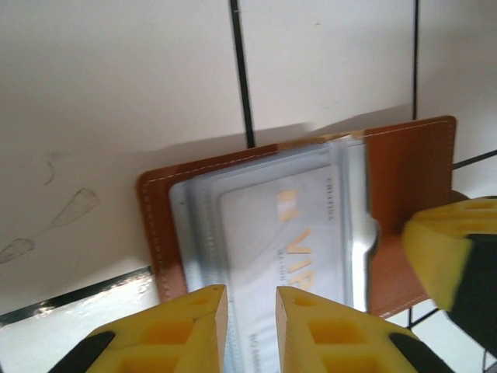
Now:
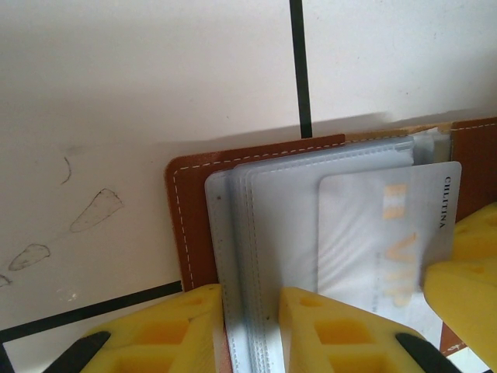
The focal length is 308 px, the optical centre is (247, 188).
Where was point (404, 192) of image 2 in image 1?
[327, 183]
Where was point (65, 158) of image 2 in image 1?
[48, 162]
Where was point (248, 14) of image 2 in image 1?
[199, 46]
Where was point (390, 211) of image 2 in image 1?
[317, 199]
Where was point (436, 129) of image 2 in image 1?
[350, 136]
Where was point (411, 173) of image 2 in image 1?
[331, 168]
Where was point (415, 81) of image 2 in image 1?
[331, 98]
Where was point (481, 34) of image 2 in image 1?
[376, 64]
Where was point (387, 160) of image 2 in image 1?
[311, 158]
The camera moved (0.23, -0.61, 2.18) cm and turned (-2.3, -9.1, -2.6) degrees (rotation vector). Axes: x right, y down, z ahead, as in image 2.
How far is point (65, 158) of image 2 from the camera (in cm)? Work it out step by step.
Same point in image 1: (48, 162)
Lens distortion: small
Without the rotation = (48, 162) rotated by (2.3, 9.1, 2.6) degrees = (112, 145)
Shift in x = 112 - 65 = 47 px
Pixels from centre = 112 - 247 = -135 px
Depth = (focal length · move right - pixels from centre · move ahead) / shift = (308 · 0.23 - (-135) · 2.18) / 47 = (70.84 - (-294.3)) / 47 = 365.14 / 47 = 7.8 cm
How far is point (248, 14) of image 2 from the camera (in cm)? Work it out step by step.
Same point in image 1: (199, 46)
Lens distortion: small
Without the rotation = (199, 46) rotated by (2.3, 9.1, 2.6) degrees = (255, 31)
Shift in y = 31 - 14 = 17 px
Pixels from centre = 31 - 188 = -157 px
Depth = (focal length · move down - pixels from centre · move ahead) / shift = (308 · (-0.61) - (-157) · 2.18) / 17 = (-187.88 - (-342.26)) / 17 = 154.38 / 17 = 9.1 cm
